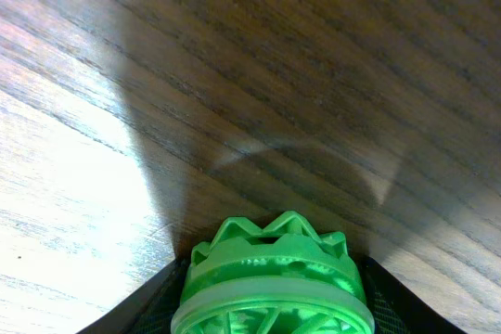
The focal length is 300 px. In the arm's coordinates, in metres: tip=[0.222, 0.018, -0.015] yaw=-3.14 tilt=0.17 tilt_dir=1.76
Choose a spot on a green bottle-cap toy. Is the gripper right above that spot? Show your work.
Green bottle-cap toy: pixel (272, 281)
Spot straight below the gripper: (264, 267)
Gap right in the image ≈ 0.001 m
Gap up in the image ≈ 0.023 m (as if seen from straight overhead; perspective puts the point's pixel below the landing spot)
Image right, in the arm's axes = (cos(yaw), sin(yaw)) = (cos(-3.14), sin(-3.14)) = (-1.000, -0.002)
Image up, in the arm's axes = (-sin(yaw), cos(yaw)) = (0.002, -1.000)
Move = gap right × image right + gap up × image up = 0.001 × (-1.000, -0.002) + 0.023 × (0.002, -1.000) = (-0.001, -0.023) m
New position = tip + move = (0.222, 0.018) + (-0.001, -0.023) = (0.221, -0.005) m
Distance to move = √((-0.001)² + (-0.023)²) = 0.023 m
Lined up (within 0.02 m)? 0.023 ≥ 0.02, so no
